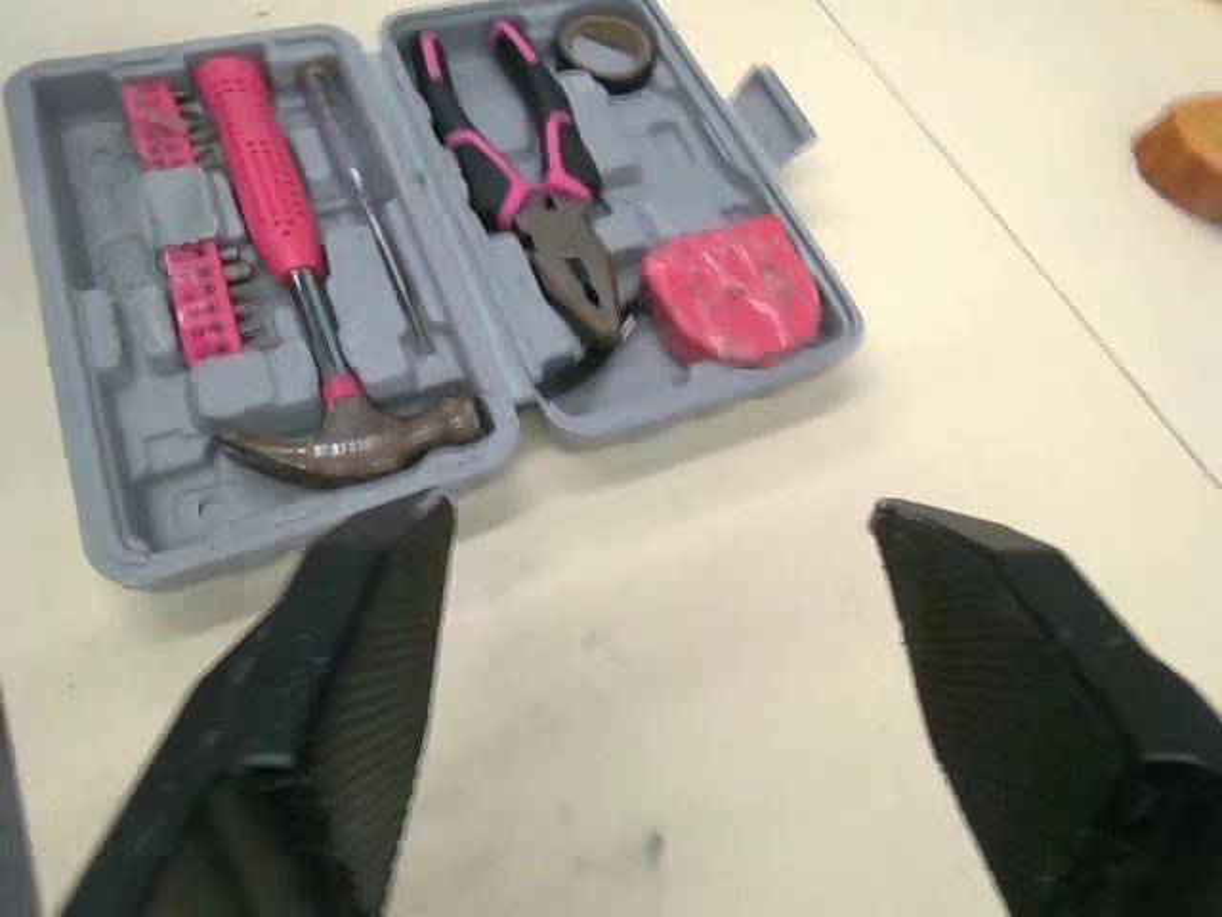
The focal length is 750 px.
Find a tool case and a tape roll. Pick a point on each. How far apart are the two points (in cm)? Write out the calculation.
Tool case: pixel (690, 161), depth ≈ 29.6 cm
Tape roll: pixel (604, 42), depth ≈ 31.9 cm
Offset across the image ≈ 7.0 cm
Depth offset = 31.9 − 29.6 = 2.3 cm
Distance = √(offset across the image² + depth offset²) = √(7.0² + 2.3²) = 7.4 cm
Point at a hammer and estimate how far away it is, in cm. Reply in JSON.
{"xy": [363, 444], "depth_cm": 22.1}
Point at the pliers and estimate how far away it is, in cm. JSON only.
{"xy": [548, 211], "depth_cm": 26.9}
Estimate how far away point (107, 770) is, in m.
0.189
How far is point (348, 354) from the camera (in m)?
0.234
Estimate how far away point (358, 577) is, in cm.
7.1
